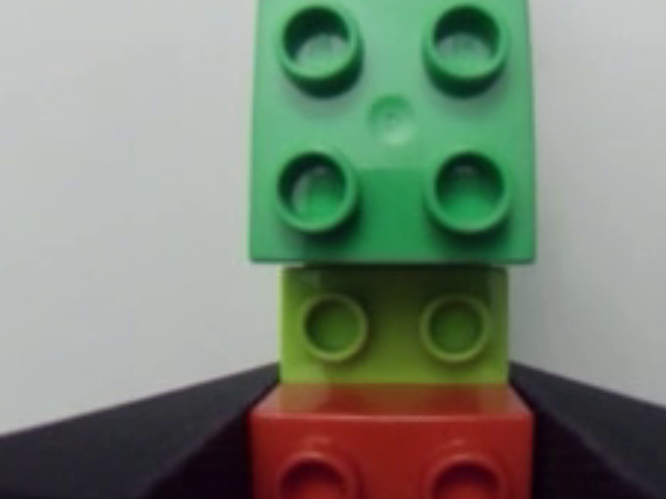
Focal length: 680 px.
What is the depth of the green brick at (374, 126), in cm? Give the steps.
True size: about 3.2 cm
Opposite edges: (254, 126), (530, 126)
Size in the image = 530 - 254 = 276 px
Depth = focal length * true size / size in the image = 680 * 3.2 / 276 = 7.9 cm
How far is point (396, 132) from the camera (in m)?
0.078
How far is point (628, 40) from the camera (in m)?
0.148
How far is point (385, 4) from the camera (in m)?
0.079
